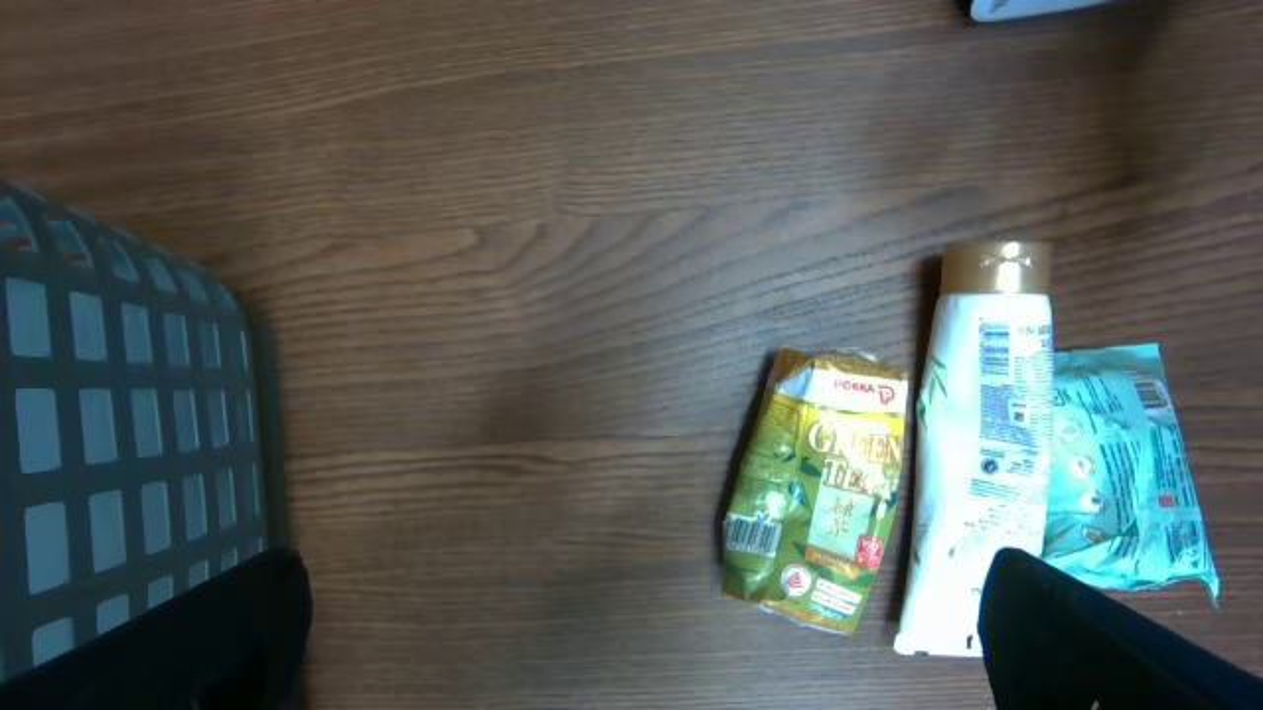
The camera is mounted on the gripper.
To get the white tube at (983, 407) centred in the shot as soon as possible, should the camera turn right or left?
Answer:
right
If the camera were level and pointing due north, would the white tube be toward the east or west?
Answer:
east
